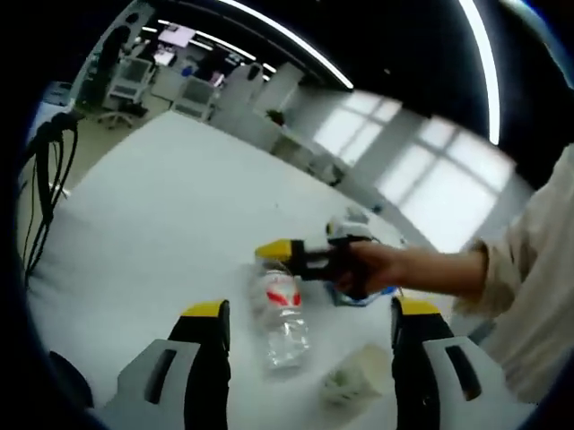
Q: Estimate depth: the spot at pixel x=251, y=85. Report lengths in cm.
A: 194.0cm
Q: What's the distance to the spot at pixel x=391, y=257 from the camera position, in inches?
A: 9.9in
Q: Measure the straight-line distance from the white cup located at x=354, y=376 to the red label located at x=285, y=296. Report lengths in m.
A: 0.126m
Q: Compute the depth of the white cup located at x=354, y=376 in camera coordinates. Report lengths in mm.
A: 150mm
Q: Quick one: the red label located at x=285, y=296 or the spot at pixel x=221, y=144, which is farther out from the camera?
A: the spot at pixel x=221, y=144
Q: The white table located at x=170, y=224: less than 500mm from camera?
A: yes
